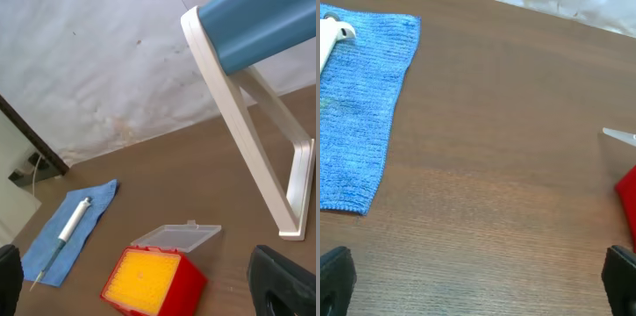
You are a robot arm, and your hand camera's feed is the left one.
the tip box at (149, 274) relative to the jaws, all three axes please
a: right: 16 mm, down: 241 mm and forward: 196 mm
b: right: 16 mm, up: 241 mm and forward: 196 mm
a
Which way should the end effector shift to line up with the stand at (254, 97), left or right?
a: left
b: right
b
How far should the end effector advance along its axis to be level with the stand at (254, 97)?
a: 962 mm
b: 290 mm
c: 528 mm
b
